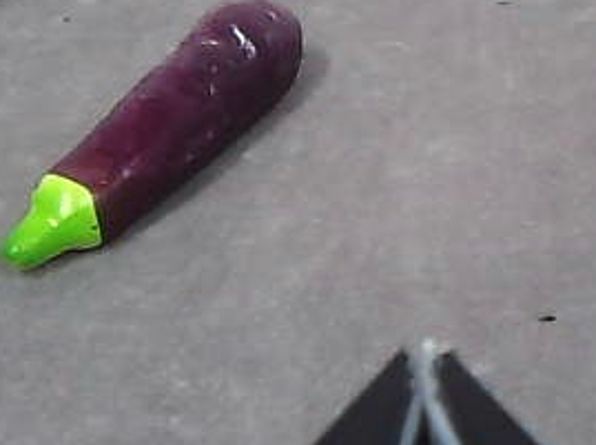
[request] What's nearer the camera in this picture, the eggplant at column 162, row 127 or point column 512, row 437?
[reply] Point column 512, row 437.
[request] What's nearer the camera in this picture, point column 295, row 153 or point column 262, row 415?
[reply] Point column 262, row 415.
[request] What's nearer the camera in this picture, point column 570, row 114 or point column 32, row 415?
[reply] Point column 32, row 415.
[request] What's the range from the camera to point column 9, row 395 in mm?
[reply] About 306 millimetres.
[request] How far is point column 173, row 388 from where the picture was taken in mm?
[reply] About 301 millimetres.
